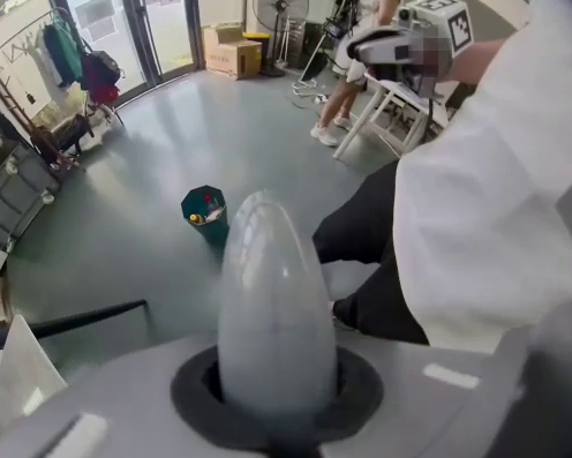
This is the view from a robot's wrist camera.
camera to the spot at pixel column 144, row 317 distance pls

72.3 centimeters

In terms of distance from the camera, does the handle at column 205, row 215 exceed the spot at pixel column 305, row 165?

no

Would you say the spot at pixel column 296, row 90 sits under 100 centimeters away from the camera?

no

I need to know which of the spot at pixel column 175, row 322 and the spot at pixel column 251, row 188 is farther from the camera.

the spot at pixel column 251, row 188

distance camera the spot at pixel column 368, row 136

175.0 centimeters

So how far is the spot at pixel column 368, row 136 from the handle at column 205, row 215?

185.8 centimeters

